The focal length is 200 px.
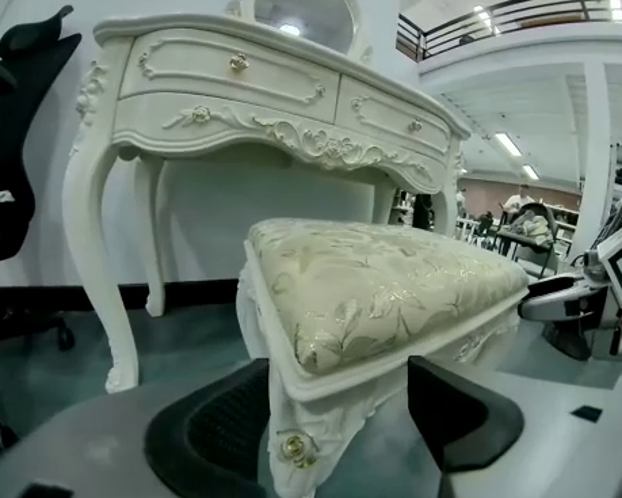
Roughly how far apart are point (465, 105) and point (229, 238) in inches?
175.38

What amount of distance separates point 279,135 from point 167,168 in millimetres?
523

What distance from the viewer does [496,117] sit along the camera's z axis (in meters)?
2.572

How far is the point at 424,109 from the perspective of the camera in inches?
16.66

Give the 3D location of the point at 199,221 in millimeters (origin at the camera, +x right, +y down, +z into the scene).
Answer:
(-408, -101, 721)

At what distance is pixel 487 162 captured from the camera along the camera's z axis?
404.2 centimetres

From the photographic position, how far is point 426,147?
0.457 meters

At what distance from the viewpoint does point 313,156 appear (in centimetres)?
38.9

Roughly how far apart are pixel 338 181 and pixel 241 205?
1.368 feet

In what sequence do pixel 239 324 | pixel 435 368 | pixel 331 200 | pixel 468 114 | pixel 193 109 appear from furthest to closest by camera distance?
1. pixel 468 114
2. pixel 331 200
3. pixel 239 324
4. pixel 193 109
5. pixel 435 368

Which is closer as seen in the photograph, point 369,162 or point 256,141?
point 256,141

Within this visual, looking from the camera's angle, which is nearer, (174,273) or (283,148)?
(283,148)

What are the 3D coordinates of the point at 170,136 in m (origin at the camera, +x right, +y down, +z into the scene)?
(-0.222, -0.174, 0.274)

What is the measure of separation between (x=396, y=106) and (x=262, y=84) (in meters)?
0.308

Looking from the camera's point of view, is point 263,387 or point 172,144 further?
point 172,144

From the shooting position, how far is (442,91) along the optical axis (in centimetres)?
231.9

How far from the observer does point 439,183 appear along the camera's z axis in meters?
0.513

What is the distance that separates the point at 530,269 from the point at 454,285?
2.416m

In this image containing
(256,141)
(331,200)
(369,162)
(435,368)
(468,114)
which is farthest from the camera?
(468,114)

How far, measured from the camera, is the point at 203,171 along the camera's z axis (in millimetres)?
678

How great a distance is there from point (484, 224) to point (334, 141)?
6.682 metres

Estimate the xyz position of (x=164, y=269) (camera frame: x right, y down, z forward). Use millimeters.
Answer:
(-556, 70, 707)

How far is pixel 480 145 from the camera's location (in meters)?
3.566
